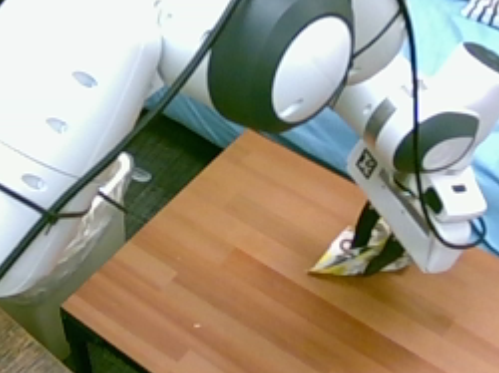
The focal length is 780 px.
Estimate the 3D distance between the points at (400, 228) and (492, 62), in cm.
24.2
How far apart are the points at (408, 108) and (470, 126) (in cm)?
7.2
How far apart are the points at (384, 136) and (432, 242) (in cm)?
18.0
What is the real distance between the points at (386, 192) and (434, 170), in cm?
16.2
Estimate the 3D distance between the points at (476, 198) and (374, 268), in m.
0.182
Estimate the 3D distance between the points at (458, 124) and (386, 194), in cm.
20.5
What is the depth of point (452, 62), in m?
0.833
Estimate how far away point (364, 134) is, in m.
0.841
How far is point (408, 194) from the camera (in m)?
0.943
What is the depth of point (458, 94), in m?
0.809
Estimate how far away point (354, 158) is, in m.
1.042
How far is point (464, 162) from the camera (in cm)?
89.5
